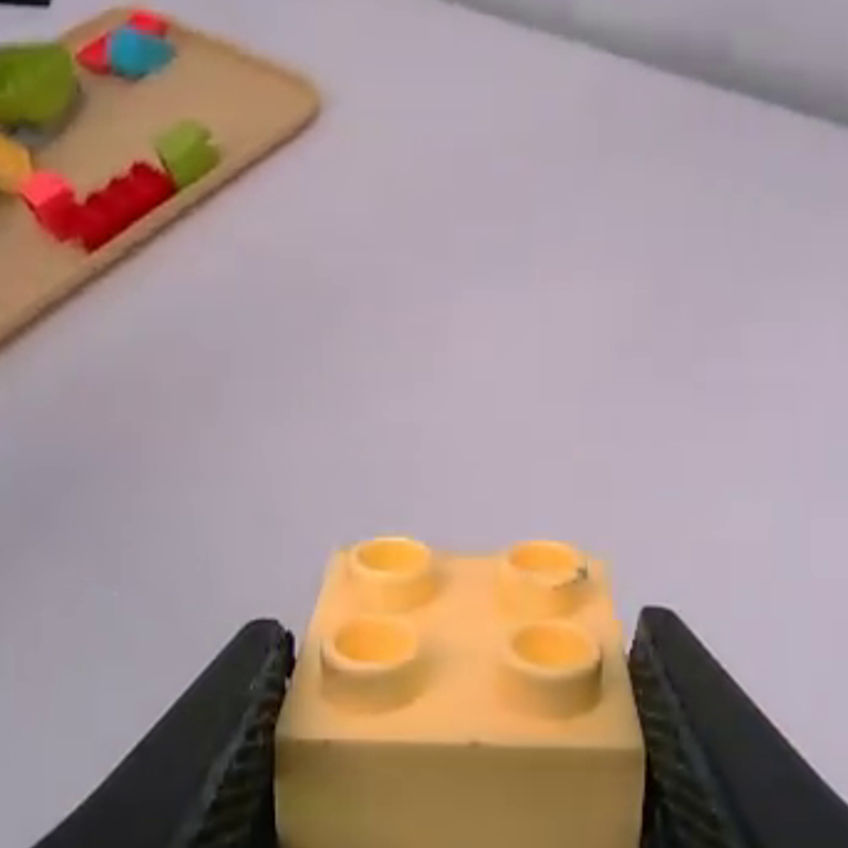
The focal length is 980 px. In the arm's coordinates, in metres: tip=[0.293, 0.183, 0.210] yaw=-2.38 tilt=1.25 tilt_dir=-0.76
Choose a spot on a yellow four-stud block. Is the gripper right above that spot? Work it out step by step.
Yellow four-stud block: pixel (459, 809)
Spot straight below the gripper: (464, 670)
Offset right in the picture ≈ 0.000 m
Offset up in the picture ≈ -0.015 m
Picture right, in the arm's axes = (cos(yaw), sin(yaw)) = (cos(-2.38), sin(-2.38)) = (-0.724, -0.690)
Picture up, in the arm's axes = (-sin(yaw), cos(yaw)) = (0.690, -0.724)
Move = offset right × picture right + offset up × picture up = 0.000 × (-0.724, -0.690) + (-0.015) × (0.690, -0.724) = (-0.010, 0.011) m
New position = tip + move = (0.293, 0.183) + (-0.010, 0.011) = (0.283, 0.194) m
Distance to move = √((-0.010)² + 0.011²) = 0.015 m
Lined up (within 0.02 m)? 0.015 < 0.02, so yes
